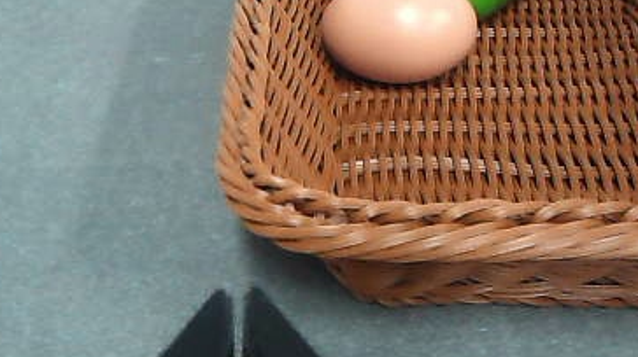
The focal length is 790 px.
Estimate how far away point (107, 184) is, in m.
0.31
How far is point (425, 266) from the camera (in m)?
0.22
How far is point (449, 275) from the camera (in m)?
0.23
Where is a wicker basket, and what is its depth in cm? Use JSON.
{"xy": [598, 163], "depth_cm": 28.3}
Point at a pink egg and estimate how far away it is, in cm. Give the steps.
Pixel: (395, 25)
Opposite edges: (321, 28), (477, 28)
Apparent span = 477 - 321 = 156 px
Actual span ≈ 5.9 cm
Depth = focal length · actual span / apparent span = 790 · 5.9 / 156 = 29.9 cm
